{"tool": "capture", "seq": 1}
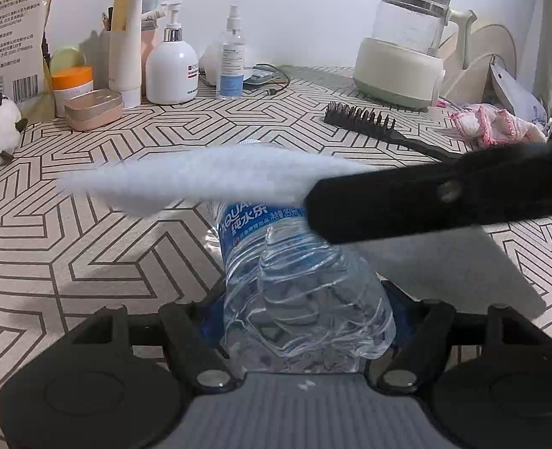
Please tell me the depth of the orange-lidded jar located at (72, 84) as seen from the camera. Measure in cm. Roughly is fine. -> 34 cm
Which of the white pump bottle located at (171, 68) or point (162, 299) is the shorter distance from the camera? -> point (162, 299)
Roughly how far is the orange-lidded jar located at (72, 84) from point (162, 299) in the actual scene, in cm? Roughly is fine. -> 36 cm
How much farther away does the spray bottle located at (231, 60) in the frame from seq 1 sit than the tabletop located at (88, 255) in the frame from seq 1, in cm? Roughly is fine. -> 22 cm
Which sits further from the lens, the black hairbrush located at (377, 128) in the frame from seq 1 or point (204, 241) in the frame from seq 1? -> the black hairbrush located at (377, 128) in the frame from seq 1
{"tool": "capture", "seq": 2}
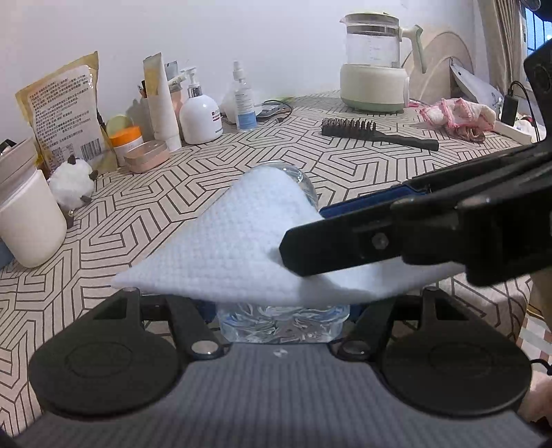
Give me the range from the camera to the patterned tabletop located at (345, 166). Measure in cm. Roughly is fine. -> 32 cm
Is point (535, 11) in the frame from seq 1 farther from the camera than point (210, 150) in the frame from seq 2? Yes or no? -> yes
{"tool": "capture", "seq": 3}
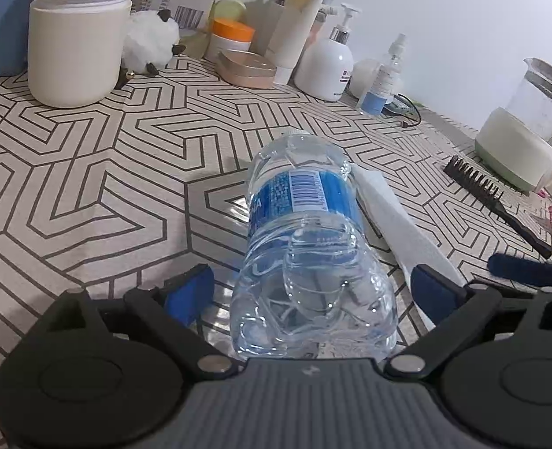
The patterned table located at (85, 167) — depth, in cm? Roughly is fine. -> 21 cm
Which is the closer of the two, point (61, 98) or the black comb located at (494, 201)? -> point (61, 98)
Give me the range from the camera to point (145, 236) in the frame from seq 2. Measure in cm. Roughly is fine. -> 23 cm
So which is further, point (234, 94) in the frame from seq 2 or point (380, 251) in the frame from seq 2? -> point (234, 94) in the frame from seq 2
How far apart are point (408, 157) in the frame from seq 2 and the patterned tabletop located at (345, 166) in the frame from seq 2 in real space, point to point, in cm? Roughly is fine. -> 10 cm
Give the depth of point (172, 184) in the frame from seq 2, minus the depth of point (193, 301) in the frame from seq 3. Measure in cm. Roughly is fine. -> 19 cm
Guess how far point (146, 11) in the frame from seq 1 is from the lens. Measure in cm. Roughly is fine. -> 35 cm
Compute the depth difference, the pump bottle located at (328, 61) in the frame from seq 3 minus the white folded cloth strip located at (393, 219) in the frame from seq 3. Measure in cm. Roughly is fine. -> 17 cm
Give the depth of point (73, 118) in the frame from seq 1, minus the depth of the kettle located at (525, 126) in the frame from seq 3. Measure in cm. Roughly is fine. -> -13 cm
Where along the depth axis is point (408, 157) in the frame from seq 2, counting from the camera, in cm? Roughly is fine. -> 33 cm
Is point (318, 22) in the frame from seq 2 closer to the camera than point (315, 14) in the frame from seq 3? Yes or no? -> no
